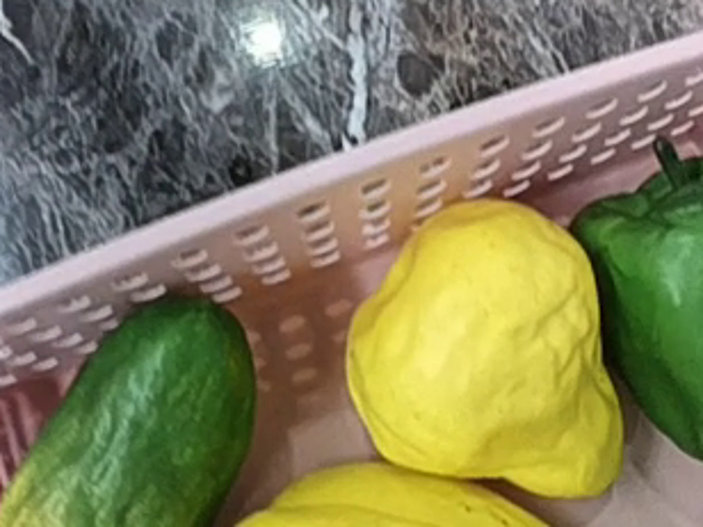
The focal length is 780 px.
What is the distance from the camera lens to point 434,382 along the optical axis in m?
0.178

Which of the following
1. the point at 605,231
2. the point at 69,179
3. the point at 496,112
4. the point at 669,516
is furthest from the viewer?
the point at 69,179

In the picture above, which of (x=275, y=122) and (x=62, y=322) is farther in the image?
(x=275, y=122)

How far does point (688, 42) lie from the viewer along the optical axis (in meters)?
0.169

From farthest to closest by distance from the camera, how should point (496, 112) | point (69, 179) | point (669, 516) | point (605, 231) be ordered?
point (69, 179) → point (669, 516) → point (605, 231) → point (496, 112)

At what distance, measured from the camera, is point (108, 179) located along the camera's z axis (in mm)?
252

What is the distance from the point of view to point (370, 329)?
195mm

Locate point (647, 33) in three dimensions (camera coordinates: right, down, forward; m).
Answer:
(0.106, -0.083, 0.259)

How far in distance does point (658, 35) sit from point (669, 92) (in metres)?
0.090

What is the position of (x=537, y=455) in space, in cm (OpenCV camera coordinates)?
(4.8, 4.9, 19.4)

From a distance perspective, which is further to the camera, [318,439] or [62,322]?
[318,439]

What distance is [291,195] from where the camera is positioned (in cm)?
16.4

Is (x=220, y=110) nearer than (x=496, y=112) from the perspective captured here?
No

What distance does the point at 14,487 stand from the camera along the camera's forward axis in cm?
18.0

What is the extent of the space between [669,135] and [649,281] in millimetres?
56

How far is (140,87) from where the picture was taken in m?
0.257

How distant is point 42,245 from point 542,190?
0.537ft

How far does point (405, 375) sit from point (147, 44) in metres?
0.154

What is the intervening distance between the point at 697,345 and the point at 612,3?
140 millimetres

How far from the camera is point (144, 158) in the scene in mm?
253

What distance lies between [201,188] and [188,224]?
0.298ft

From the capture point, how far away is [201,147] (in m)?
0.253

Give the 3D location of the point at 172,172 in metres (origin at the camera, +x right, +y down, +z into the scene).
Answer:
(-0.059, -0.030, 0.252)
